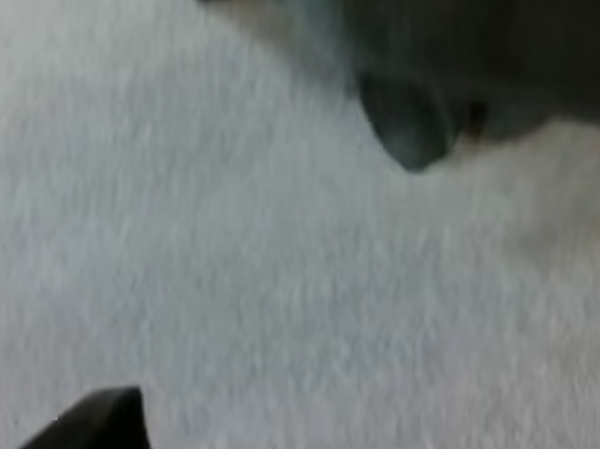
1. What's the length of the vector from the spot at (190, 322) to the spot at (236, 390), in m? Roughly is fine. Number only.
0.04
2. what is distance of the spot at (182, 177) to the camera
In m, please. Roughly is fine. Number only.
0.47
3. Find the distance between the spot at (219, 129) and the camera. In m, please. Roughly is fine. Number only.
0.47
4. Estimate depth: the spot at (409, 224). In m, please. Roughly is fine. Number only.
0.41
